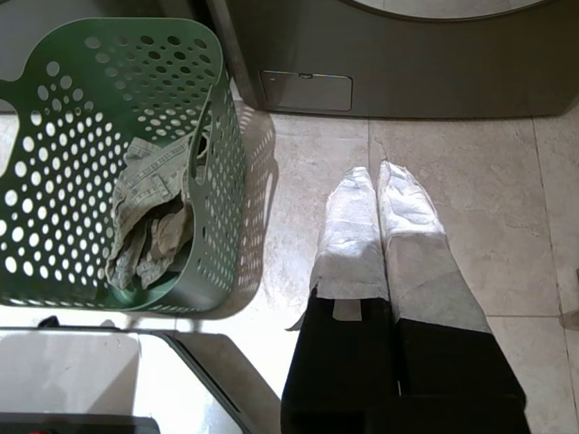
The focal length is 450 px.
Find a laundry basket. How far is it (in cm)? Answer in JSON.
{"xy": [121, 80], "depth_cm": 74.9}
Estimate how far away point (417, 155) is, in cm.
91.7
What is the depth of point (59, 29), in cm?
63.5
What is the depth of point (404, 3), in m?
0.62
